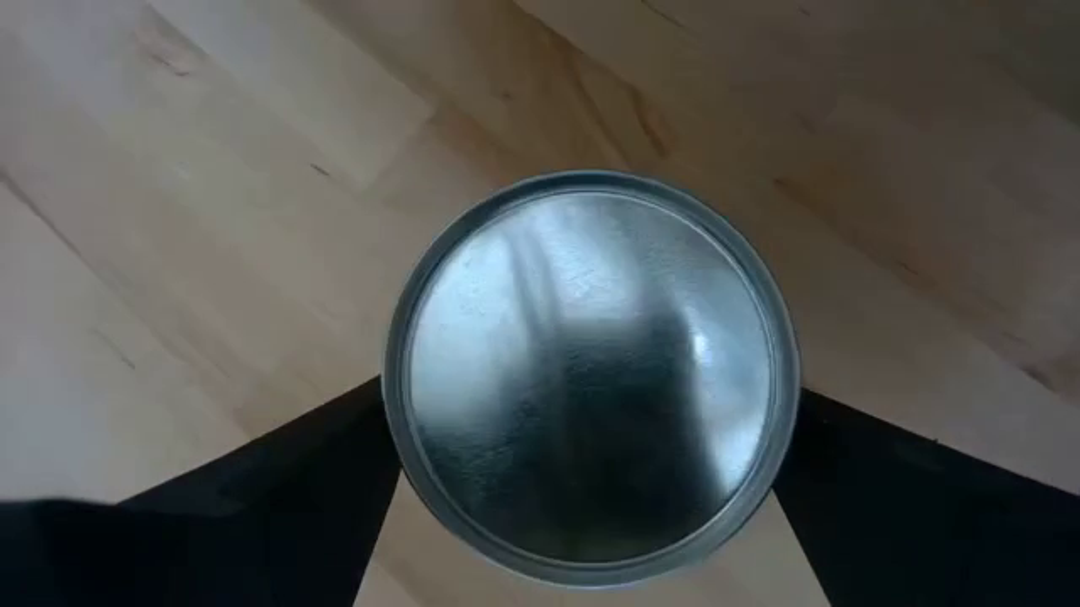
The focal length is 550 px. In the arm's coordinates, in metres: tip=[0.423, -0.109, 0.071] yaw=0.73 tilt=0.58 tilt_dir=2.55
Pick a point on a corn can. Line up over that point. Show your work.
Corn can: pixel (591, 371)
Spot straight below the gripper: (594, 403)
Error right in the image: about 0.001 m
Error up in the image: about 0.004 m
Image right, in the arm's axes = (cos(yaw), sin(yaw)) = (cos(0.73), sin(0.73)) = (0.745, 0.667)
Image up, in the arm's axes = (-sin(yaw), cos(yaw)) = (-0.667, 0.745)
Move = error right * image right + error up * image up = 0.001 * (0.745, 0.667) + 0.004 * (-0.667, 0.745) = (-0.002, 0.004) m
Goal = tip + move = (0.423, -0.109) + (-0.002, 0.004) = (0.421, -0.105) m
Length of the move = sqrt((-0.002)^2 + 0.004^2) = 0.004 m
Lined up before moving (within 0.02 m)? 0.004 < 0.02, so yes
